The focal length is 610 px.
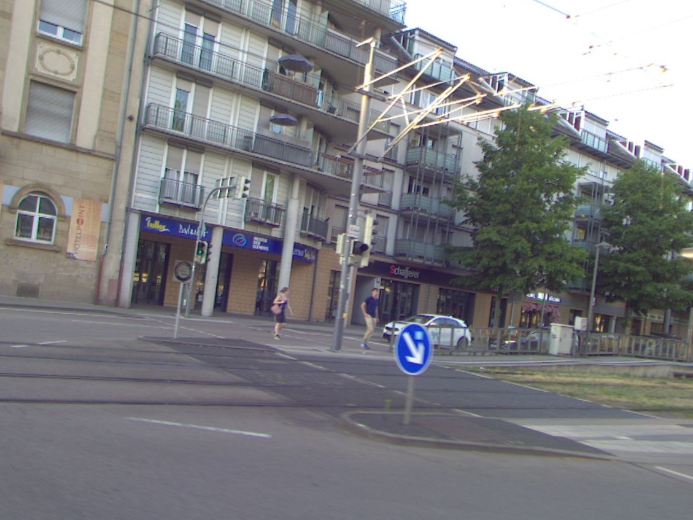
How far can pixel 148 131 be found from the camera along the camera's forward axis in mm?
23989

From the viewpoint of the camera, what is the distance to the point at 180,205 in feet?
83.6

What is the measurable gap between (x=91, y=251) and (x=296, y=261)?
41.4ft

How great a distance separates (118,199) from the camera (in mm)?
23758

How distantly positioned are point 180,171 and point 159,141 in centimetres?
141

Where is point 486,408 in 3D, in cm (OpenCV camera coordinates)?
(237, 243, 1026)

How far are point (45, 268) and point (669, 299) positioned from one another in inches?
1622

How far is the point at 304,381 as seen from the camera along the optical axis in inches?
418

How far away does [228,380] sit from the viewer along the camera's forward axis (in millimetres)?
9491

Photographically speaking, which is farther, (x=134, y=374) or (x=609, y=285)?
(x=609, y=285)

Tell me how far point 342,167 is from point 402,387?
19337mm

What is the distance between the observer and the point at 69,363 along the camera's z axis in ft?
29.5

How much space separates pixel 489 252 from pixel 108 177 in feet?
67.3

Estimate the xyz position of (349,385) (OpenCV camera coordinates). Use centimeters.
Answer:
(5, 216, 1071)

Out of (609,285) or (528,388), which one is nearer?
(528,388)

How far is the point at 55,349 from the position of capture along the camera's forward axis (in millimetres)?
10474

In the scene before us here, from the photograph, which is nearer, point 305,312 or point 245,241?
point 245,241

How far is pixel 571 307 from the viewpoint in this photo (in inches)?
1927

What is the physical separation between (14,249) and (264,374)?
15349 mm

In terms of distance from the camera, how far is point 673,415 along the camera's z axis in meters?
12.9

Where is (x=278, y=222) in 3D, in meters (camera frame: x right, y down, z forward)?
(-3.24, -1.68, 28.67)

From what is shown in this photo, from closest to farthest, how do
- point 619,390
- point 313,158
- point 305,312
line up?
point 619,390 → point 313,158 → point 305,312

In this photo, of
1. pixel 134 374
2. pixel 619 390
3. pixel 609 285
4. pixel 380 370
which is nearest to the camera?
pixel 134 374
